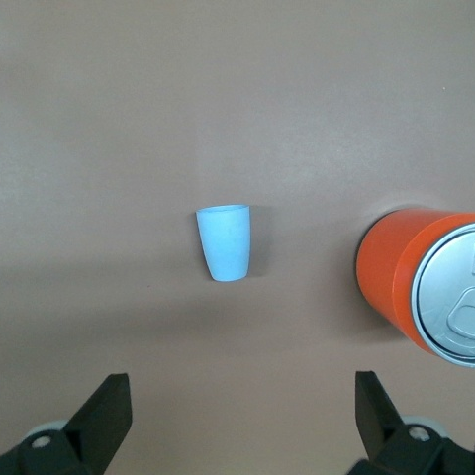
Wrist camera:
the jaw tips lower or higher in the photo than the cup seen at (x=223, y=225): Lower.
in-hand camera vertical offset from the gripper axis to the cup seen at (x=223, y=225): Up by 1.4 inches.
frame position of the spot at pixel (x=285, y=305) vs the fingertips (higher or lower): Higher.
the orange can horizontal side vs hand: Right.
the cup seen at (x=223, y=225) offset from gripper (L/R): Left by 2.0 inches.
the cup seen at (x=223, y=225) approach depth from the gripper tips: 15.2 inches.
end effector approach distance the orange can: 9.8 inches.
